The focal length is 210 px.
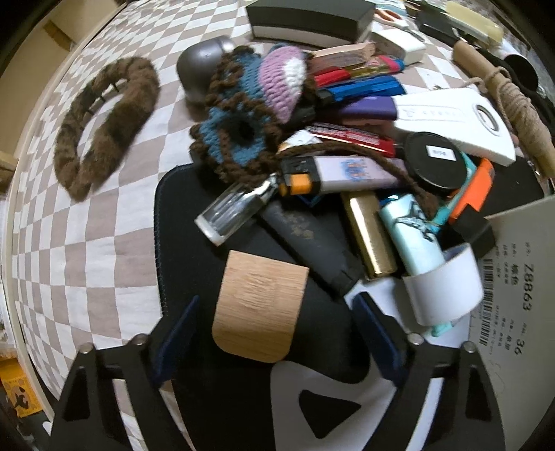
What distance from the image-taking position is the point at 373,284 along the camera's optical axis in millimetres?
102

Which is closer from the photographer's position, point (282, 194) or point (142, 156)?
point (282, 194)

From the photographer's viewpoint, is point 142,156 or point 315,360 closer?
point 315,360

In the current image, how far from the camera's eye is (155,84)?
125mm

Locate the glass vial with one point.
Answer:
(236, 215)

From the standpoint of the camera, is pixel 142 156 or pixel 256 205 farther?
pixel 142 156

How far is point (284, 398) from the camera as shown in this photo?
0.091m

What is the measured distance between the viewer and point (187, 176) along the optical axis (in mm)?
117

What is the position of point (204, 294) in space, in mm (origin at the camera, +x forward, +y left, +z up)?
(105, 38, -30)

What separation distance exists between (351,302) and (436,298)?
0.044 m

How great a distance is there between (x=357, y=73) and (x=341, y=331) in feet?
0.590

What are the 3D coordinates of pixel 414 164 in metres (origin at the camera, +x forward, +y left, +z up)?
(0.095, -0.077, 0.040)

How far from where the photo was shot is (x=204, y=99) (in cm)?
11.2

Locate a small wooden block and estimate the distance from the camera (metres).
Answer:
[258, 305], 0.097 metres

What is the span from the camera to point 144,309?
0.348 feet

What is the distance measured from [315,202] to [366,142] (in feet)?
0.159

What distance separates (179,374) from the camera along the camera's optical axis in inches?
3.82

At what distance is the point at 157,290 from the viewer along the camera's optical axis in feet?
0.353

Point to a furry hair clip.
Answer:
(104, 125)

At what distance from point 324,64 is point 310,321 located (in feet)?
0.555
